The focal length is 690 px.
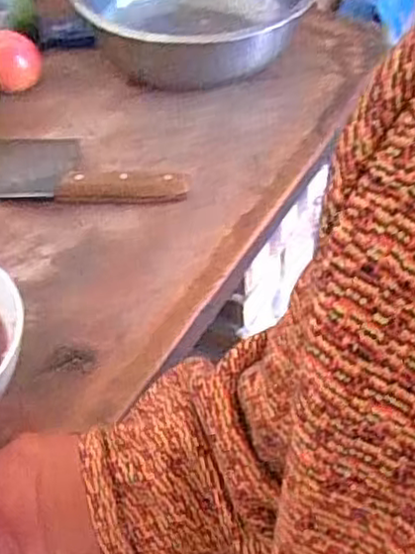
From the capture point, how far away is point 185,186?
655mm

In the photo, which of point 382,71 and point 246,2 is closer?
point 382,71

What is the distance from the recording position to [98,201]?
0.652 metres

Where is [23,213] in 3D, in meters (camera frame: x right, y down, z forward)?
(-0.170, -0.057, 0.642)

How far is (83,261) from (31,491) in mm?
280

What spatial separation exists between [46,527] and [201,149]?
1.471ft

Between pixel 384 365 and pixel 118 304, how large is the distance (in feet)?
1.236

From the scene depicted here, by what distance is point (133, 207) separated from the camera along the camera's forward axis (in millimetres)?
644

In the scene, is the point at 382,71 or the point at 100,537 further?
the point at 100,537

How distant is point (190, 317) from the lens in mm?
561

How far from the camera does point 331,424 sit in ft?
0.745

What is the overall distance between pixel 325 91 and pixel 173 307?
332 mm

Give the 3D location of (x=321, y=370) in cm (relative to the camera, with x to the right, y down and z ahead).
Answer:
(3.7, 3.1, 22.7)

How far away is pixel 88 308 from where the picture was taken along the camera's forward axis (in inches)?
22.47

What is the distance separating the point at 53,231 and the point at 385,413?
461 millimetres

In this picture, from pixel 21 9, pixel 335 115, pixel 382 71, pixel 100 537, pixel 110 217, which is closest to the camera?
pixel 382 71

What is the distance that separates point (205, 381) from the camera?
0.350 m

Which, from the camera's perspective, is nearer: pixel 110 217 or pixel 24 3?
pixel 110 217

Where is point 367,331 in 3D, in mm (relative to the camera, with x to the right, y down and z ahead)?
(49, 18, 220)

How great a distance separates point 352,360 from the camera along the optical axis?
0.222m

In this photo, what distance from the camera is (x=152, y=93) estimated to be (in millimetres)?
774

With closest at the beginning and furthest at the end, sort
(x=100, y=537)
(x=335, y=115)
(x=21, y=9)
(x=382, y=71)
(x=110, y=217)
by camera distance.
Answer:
(x=382, y=71)
(x=100, y=537)
(x=110, y=217)
(x=335, y=115)
(x=21, y=9)

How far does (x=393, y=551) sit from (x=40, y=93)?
2.106 ft
